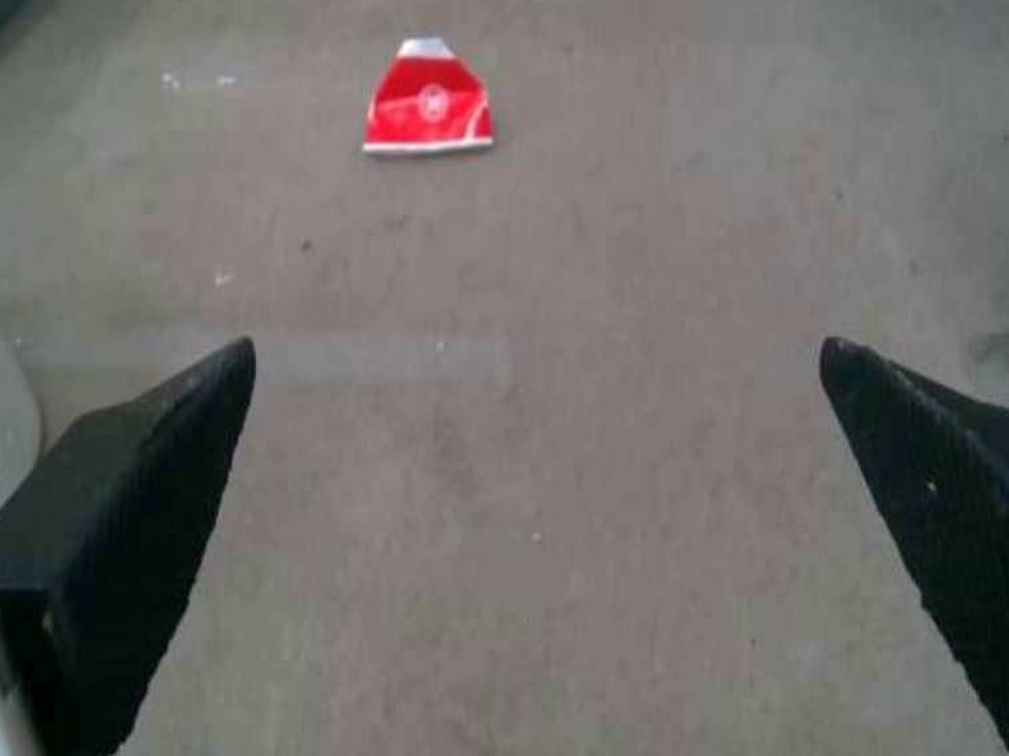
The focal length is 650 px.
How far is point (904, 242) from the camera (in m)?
0.66
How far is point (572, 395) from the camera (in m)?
0.57
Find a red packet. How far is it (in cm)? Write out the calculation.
Position in the image: (430, 102)
Edges: (371, 96), (488, 96)
Apparent span = 488 - 371 = 117 px
Real span ≈ 15.0 cm
Depth = focal length × real span / apparent span = 650 × 15.0 / 117 = 83.3 cm
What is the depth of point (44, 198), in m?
0.81
